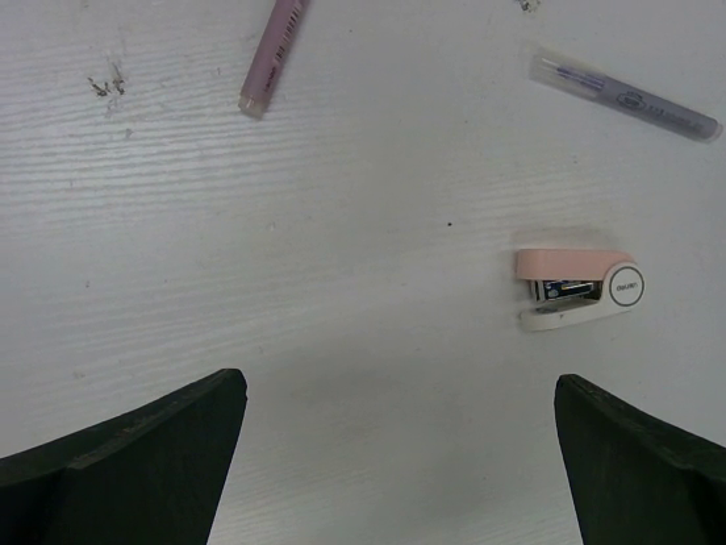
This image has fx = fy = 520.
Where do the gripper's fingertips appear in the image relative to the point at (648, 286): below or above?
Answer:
below
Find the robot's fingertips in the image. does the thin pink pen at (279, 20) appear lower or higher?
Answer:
higher
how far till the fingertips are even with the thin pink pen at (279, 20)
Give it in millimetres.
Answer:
163 mm
